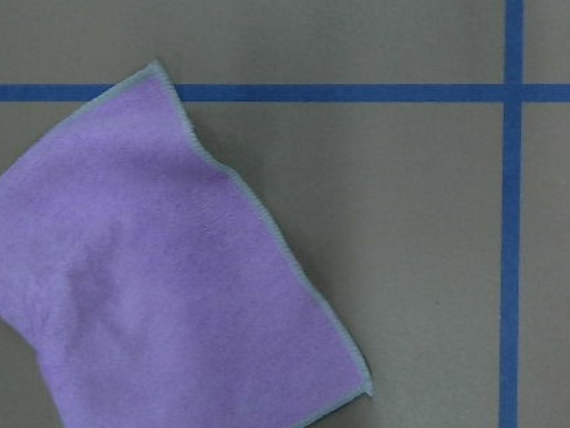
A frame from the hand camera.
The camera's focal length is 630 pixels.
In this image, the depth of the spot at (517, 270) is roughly 0.344 m.
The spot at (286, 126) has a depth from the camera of 0.361 m.
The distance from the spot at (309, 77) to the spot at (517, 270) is 0.161 m.
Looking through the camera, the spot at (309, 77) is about 0.356 m away.
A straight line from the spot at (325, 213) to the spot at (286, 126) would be 0.055 m long.
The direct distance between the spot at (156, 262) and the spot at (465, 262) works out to 0.178 m.
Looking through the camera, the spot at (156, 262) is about 0.376 m away.
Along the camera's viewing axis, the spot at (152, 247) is 0.377 m out.
